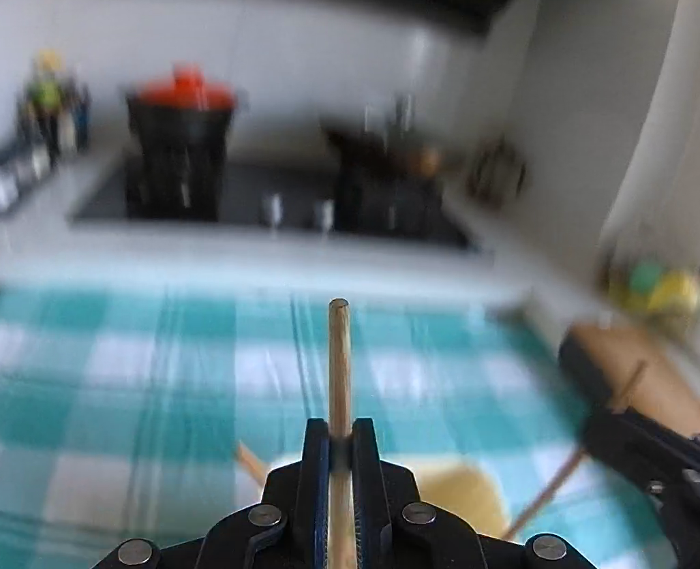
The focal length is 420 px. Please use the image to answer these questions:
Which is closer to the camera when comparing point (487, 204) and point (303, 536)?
point (303, 536)

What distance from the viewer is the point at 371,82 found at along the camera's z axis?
1.00m

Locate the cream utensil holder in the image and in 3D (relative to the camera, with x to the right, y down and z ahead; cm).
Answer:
(465, 489), at (8.3, 14.4, 26.6)

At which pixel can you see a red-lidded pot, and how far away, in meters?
(186, 112), 0.638 meters

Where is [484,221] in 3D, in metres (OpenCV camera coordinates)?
(0.330, -0.157, 0.990)

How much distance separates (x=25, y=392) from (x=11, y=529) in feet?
0.53

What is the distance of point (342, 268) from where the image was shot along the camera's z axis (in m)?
0.61

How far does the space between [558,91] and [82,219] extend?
3.610ft

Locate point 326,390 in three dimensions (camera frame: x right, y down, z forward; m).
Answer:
(-0.027, 0.121, 0.471)

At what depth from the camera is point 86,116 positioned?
32.22 inches

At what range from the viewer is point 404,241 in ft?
2.45

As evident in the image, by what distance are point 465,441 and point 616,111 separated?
796mm

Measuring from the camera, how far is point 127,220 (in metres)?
0.58

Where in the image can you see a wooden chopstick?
[339,371]

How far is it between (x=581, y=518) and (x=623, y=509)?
0.08 m

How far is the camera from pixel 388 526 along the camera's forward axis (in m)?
0.07

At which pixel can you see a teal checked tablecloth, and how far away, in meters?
[100,391], 0.380 meters

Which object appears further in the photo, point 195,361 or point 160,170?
point 160,170

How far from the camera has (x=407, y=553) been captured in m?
0.07

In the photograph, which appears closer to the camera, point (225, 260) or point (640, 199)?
point (225, 260)

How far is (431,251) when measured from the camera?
29.28 inches
